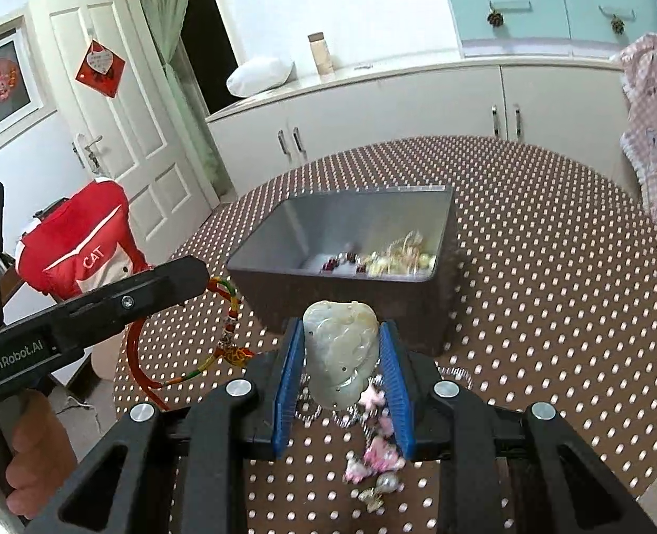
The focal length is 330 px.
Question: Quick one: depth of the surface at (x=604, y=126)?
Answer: 62.3 cm.

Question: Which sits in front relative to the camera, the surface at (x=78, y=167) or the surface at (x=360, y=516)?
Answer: The surface at (x=360, y=516).

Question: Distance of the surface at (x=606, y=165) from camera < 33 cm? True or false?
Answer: False.

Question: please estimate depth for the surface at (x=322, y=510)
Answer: 13.6 cm.

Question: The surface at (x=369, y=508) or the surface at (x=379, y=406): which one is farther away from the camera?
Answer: The surface at (x=379, y=406).

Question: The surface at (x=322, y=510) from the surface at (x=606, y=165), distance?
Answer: 110.7 cm.

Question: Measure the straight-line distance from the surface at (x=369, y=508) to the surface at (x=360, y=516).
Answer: 0.7 cm.

